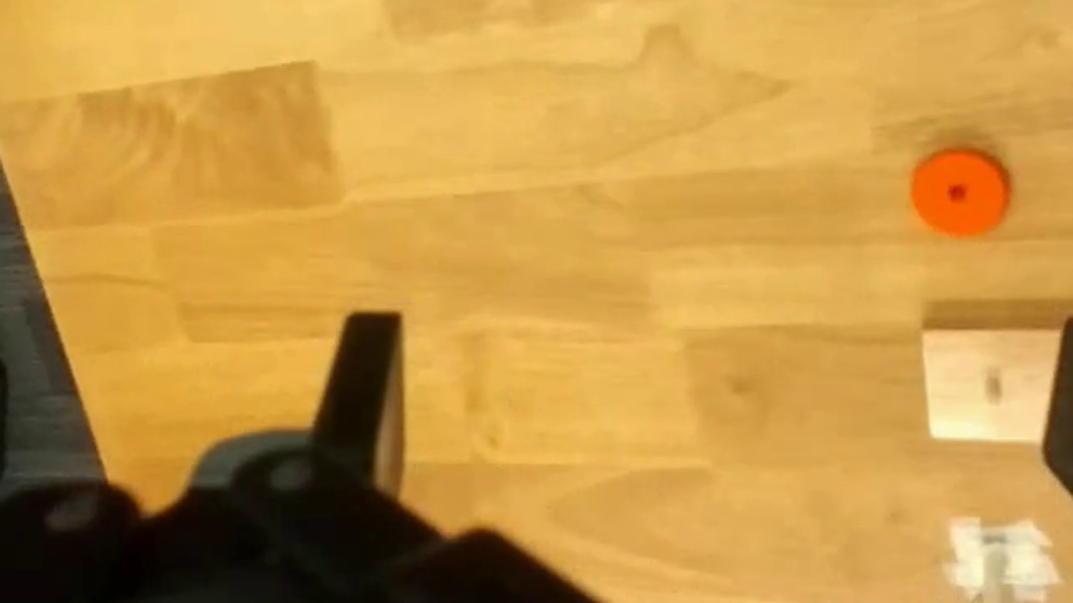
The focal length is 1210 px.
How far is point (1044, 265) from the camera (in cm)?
51.4
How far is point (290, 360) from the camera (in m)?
0.685
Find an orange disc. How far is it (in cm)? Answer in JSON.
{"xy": [961, 181], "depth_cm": 50.6}
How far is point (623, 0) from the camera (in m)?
0.541
